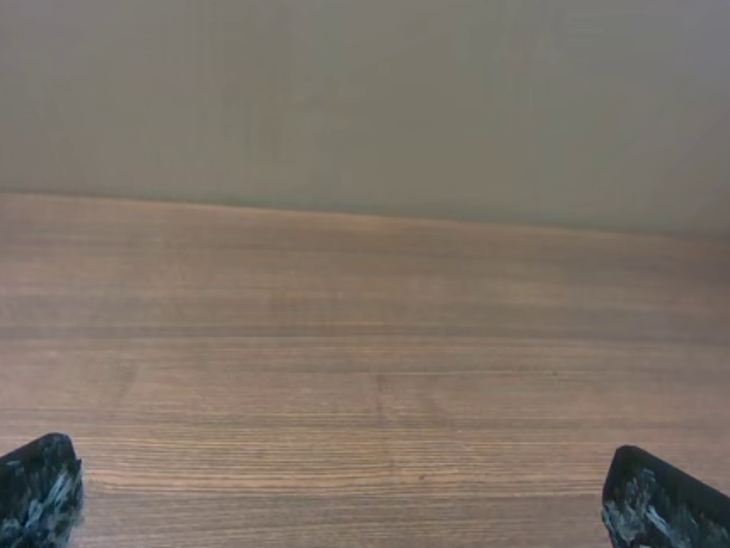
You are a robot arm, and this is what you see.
the spot at 443,108 z distance from camera (centimeters): 59.7
the spot at 218,24 z distance from camera (centimeters): 52.7
the spot at 678,4 z distance from camera (centimeters): 57.2
the spot at 611,254 z distance from camera (centimeters): 62.7
the spot at 429,376 z distance from camera (centimeters): 39.5
the spot at 637,80 z distance from camera (centimeters): 60.9
the spot at 550,65 range from camera (centimeters): 58.8
